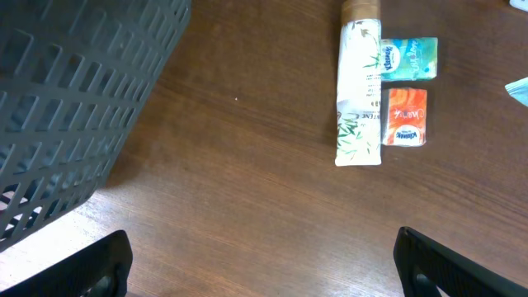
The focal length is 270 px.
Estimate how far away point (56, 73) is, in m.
0.184
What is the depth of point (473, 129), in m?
0.375
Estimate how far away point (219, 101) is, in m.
0.375
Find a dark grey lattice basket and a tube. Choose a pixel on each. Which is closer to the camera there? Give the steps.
Dark grey lattice basket: at (87, 49), depth ~ 19.9 cm
Tube: at (360, 52), depth ~ 32.8 cm
Compare the depths: 19.9 < 32.8
Closer: dark grey lattice basket
